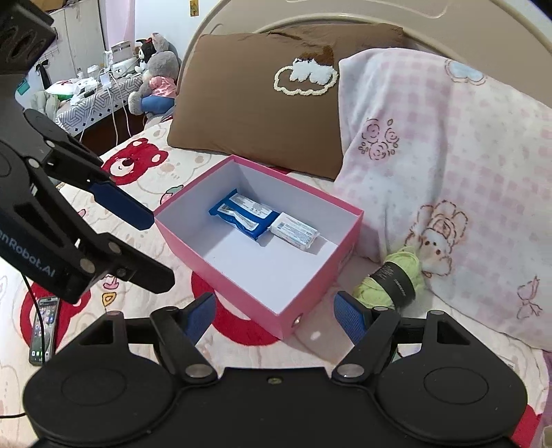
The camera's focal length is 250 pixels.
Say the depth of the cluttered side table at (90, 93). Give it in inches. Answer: 36.7 in from the camera.
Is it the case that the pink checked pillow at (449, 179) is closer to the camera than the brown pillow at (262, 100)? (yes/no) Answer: yes
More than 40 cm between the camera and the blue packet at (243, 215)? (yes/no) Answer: yes
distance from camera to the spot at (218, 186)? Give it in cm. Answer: 50.3 cm from the camera.
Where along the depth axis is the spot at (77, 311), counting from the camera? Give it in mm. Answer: Estimated at 391 mm.
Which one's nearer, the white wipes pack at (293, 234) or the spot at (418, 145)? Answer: That's the spot at (418, 145).
